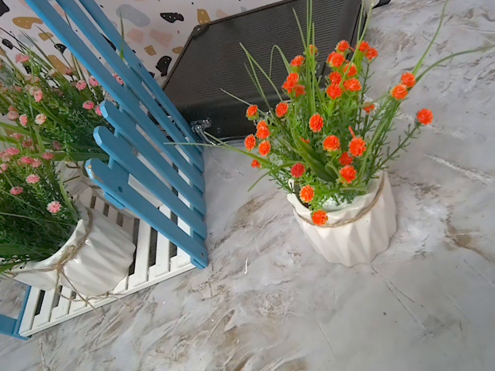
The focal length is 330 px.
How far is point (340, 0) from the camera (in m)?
0.441
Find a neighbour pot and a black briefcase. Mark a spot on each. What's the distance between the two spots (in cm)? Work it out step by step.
Neighbour pot: pixel (352, 238), depth ≈ 27.9 cm
Black briefcase: pixel (209, 69), depth ≈ 49.1 cm
Offset in the image plane ≈ 28.2 cm
Depth offset = 49.1 − 27.9 = 21.2 cm
Straight-line distance = √(offset in the image plane² + depth offset²) = √(28.2² + 21.2²) = 35.3 cm
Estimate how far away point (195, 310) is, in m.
0.368
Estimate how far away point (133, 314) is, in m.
0.402
